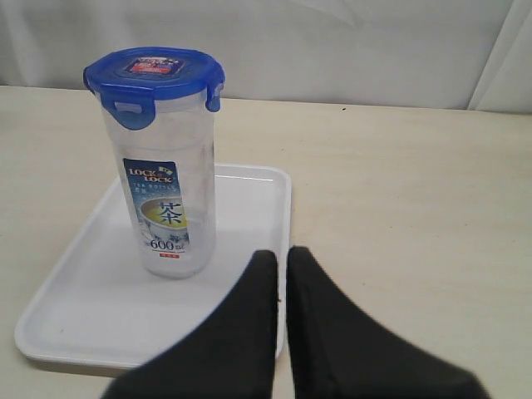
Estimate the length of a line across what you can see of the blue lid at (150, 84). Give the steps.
True span ~ 8.2 cm
Edges: (101, 96), (221, 68)
Apparent span = sqrt((221 - 101)**2 + (96 - 68)**2) = 123 px
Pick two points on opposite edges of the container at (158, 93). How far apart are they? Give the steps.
True span ~ 19.1 cm
Edges: (144, 48), (210, 257)
Apparent span = sqrt((210 - 144)**2 + (257 - 48)**2) = 219 px
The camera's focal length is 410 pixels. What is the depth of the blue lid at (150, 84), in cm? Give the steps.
Distance from the camera = focal length * true span / apparent span = 410 * 8.2 / 123 = 27.3 cm
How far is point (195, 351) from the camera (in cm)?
6.5
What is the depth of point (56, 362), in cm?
29.2
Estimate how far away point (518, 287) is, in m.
0.376
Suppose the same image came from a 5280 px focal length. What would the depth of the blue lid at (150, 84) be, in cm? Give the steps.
Distance from the camera = focal length * true span / apparent span = 5280 * 8.2 / 123 = 352.0 cm
